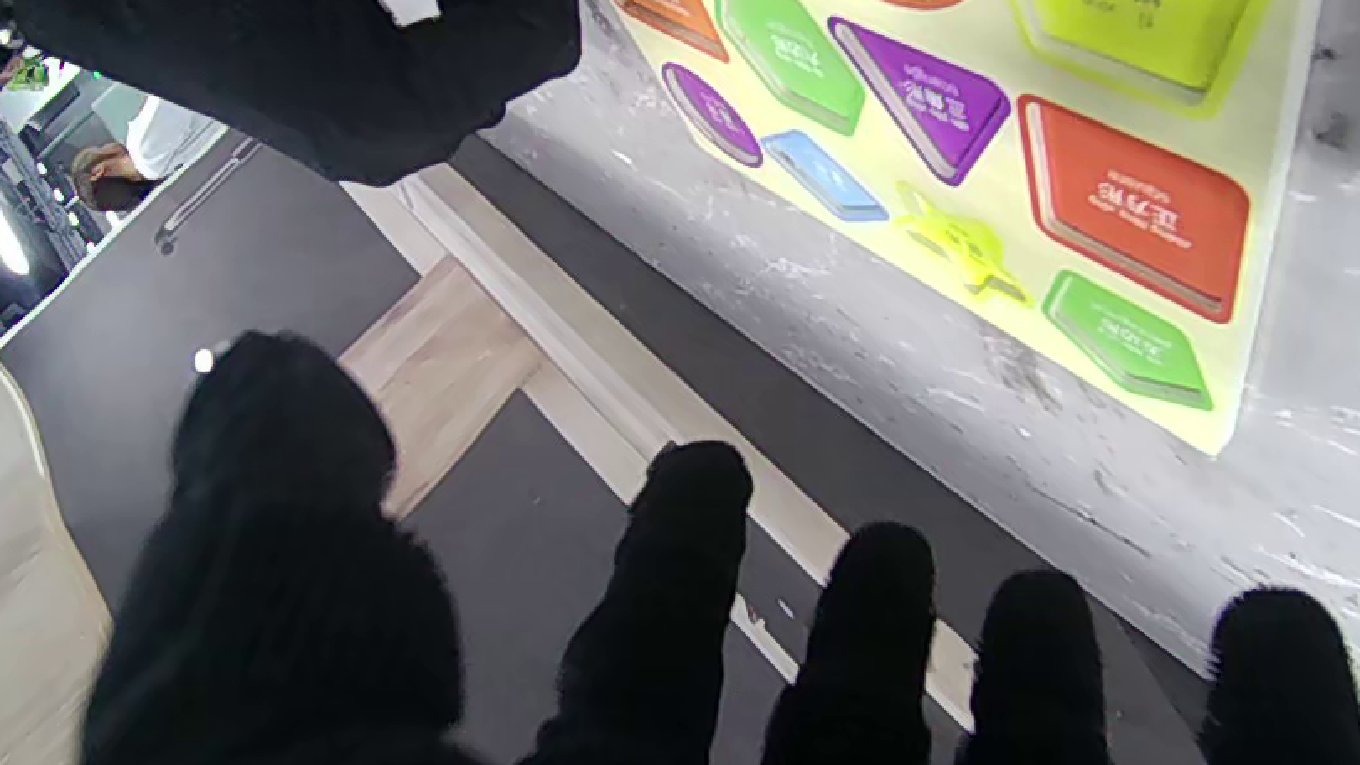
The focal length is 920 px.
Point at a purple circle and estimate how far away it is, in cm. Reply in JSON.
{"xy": [706, 106], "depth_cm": 29.7}
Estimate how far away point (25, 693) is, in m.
0.790
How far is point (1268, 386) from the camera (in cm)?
19.8
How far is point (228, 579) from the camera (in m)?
0.065
